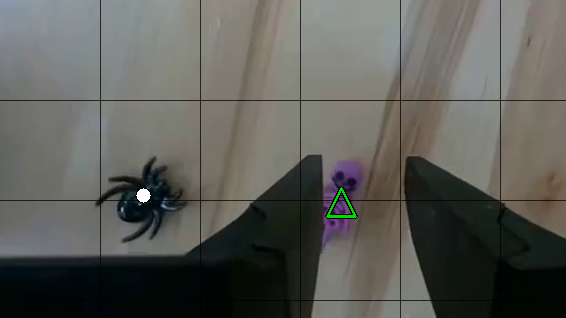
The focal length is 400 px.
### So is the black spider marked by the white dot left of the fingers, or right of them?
left

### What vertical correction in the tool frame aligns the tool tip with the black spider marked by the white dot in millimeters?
31 down

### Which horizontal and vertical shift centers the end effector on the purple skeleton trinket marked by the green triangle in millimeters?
6 left, 32 down

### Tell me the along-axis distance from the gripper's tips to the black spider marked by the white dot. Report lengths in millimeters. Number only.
36

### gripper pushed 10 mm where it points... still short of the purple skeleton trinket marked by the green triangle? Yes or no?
Yes

